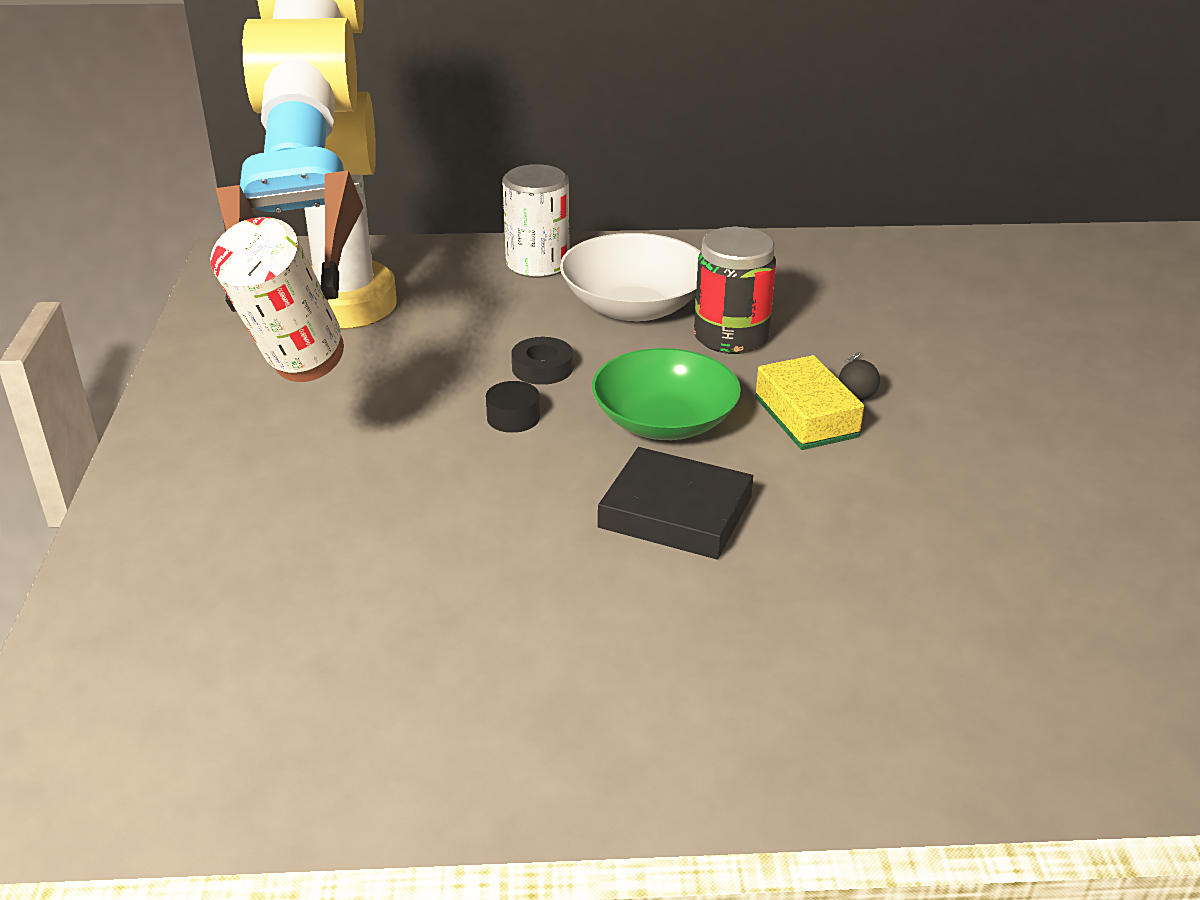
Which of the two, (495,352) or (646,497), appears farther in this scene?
(495,352)

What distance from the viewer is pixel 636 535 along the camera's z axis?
41.46 inches

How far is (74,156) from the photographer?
3990 mm

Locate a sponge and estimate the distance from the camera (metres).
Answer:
(809,402), 1.160 metres

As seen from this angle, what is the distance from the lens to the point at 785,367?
121.0 centimetres

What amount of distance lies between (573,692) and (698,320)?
513 millimetres

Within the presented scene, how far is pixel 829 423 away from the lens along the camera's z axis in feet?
3.79

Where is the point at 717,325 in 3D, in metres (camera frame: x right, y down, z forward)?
(0.120, -0.127, 1.282)

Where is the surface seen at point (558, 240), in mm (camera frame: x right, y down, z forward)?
(-47, -237, 1418)

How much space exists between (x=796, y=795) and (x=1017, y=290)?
792 mm

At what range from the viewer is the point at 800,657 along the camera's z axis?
942 mm

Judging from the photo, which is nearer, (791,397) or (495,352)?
(791,397)

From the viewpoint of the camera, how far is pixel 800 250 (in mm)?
1500

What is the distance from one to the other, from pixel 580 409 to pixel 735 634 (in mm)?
335

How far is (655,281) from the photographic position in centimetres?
141.7

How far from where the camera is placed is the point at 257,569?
102.0 cm

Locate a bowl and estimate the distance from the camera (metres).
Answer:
[665, 392], 1.231 metres

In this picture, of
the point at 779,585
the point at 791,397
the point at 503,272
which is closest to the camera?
the point at 779,585

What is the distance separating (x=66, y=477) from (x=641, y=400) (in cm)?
162.7
